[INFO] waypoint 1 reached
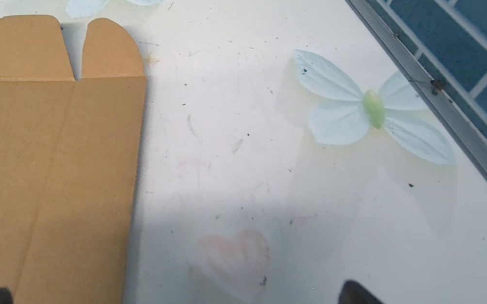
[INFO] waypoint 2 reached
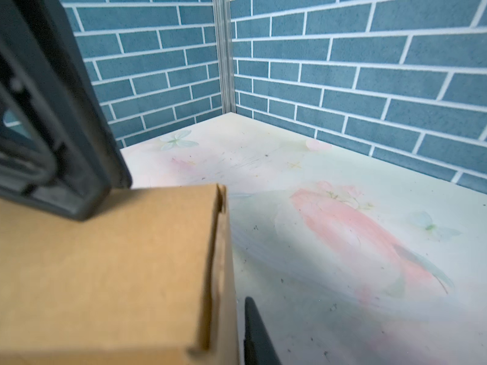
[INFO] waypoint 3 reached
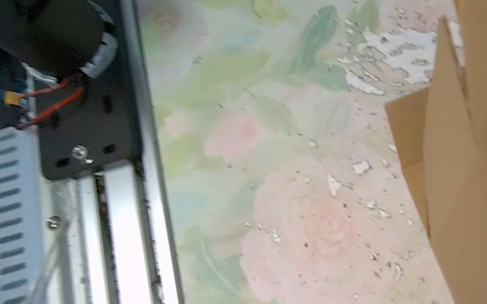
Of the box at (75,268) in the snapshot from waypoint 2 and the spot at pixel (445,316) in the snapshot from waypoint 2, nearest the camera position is the box at (75,268) in the snapshot from waypoint 2.
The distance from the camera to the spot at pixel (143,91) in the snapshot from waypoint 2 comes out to 51 cm.
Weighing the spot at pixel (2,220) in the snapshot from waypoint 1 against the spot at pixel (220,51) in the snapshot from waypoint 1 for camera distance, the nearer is the spot at pixel (2,220) in the snapshot from waypoint 1.
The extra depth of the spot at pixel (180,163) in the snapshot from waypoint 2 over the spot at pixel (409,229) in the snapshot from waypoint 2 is 15 cm.
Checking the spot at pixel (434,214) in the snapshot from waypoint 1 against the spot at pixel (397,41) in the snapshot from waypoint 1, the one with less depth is the spot at pixel (434,214) in the snapshot from waypoint 1.
